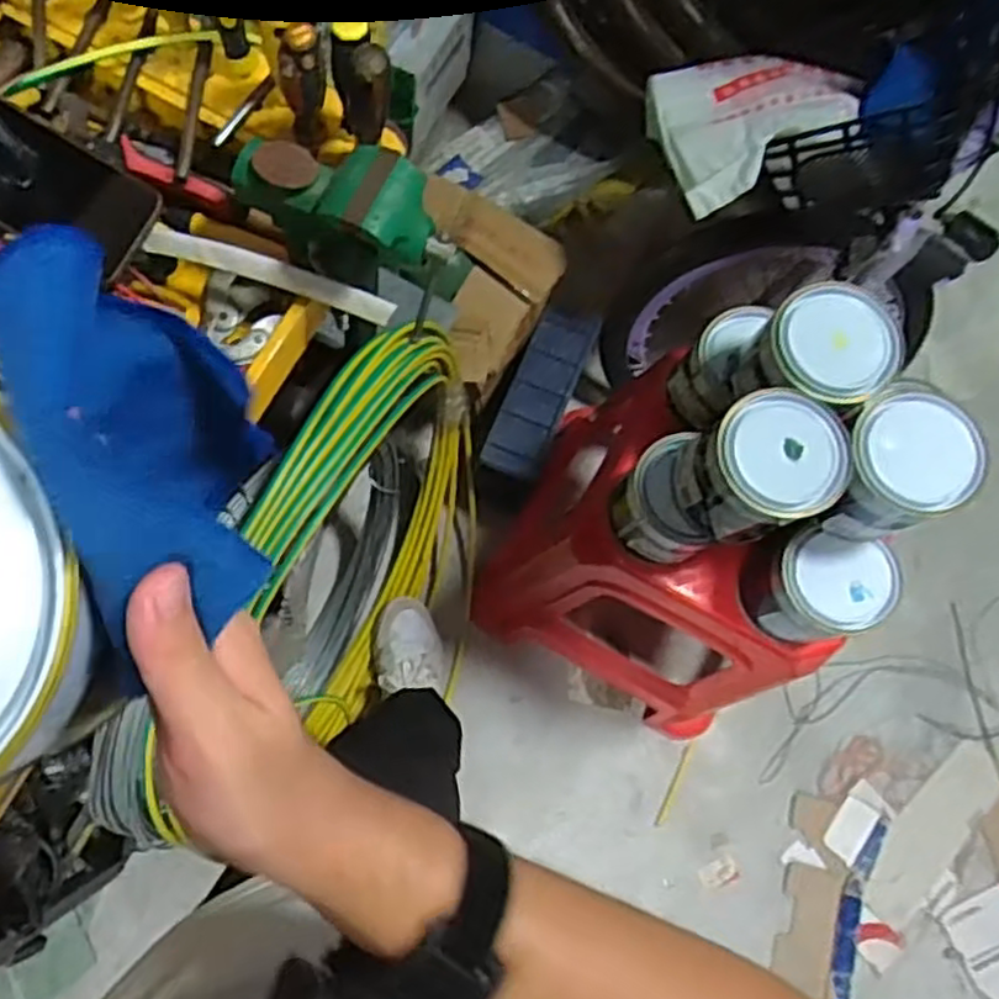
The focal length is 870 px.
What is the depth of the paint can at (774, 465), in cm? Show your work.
Edge pixels: (679, 465), (851, 465)
Real size ≈ 14.5 cm
Size in pixels = 851 − 679 = 172 px
Distance from the camera = focal length × real size / size in pixels = 870 × 14.5 / 172 = 73.3 cm
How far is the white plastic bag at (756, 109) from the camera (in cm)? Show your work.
Edge pixels: (678, 187), (862, 83)
Real size ≈ 22.1 cm
Size in pixels = √((862 − 678)² + (187 − 83)²) = 211 px
Distance from the camera = focal length × real size / size in pixels = 870 × 22.1 / 211 = 91.1 cm
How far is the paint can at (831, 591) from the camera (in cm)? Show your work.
Edge pixels: (743, 584), (901, 584)
Real size ≈ 15.0 cm
Size in pixels = 901 − 743 = 158 px
Distance from the camera = focal length × real size / size in pixels = 870 × 15.0 / 158 = 82.6 cm
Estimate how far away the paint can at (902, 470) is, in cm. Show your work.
Edge pixels: (819, 525), (979, 427)
Real size ≈ 15.8 cm
Size in pixels = √((979 − 819)² + (525 − 427)²) = 188 px
Distance from the camera = focal length × real size / size in pixels = 870 × 15.8 / 188 = 73.1 cm
